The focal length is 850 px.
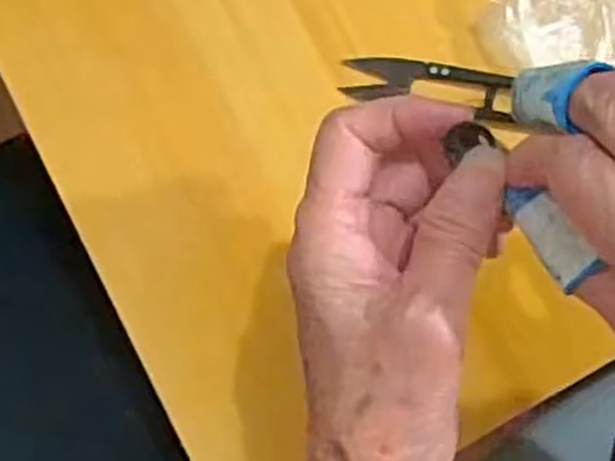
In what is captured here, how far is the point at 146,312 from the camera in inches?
14.88

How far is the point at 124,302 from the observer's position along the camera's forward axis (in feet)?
1.247

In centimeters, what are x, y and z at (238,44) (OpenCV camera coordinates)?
(-3.1, -8.3, 37.7)

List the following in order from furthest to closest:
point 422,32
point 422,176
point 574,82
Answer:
1. point 422,32
2. point 422,176
3. point 574,82

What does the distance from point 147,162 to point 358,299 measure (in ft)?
0.538

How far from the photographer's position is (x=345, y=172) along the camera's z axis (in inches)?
10.19

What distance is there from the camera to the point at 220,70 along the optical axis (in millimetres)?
379

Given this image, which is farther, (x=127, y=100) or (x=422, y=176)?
(x=127, y=100)

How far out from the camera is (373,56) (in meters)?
0.370

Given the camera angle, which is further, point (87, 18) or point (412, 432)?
point (87, 18)

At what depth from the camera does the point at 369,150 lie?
26.3 cm

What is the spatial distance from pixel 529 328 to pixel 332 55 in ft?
0.477

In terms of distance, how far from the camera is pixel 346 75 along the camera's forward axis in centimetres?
37.1

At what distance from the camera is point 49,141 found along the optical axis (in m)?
0.388

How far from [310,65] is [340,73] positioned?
14 mm

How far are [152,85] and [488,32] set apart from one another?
0.151 metres

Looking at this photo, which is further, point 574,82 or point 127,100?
point 127,100

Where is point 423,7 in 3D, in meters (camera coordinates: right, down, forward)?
(0.051, -0.098, 0.364)

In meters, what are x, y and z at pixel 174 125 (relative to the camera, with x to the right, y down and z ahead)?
(-0.058, -0.047, 0.381)

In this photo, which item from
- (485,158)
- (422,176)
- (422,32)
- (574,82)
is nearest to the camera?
(574,82)

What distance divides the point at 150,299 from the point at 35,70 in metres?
0.114

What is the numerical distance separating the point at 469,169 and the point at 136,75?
0.189 meters

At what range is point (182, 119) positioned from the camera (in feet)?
1.250
